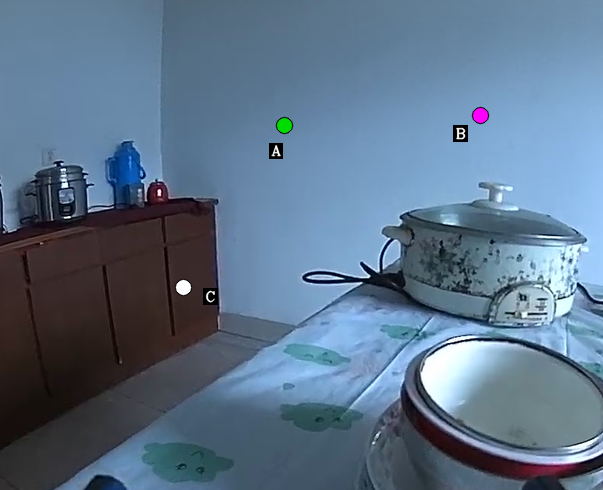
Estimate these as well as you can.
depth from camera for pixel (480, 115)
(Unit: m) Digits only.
1.90
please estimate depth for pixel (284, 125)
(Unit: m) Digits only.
2.37
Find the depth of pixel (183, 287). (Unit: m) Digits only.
2.46
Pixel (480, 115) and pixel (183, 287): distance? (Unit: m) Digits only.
1.70
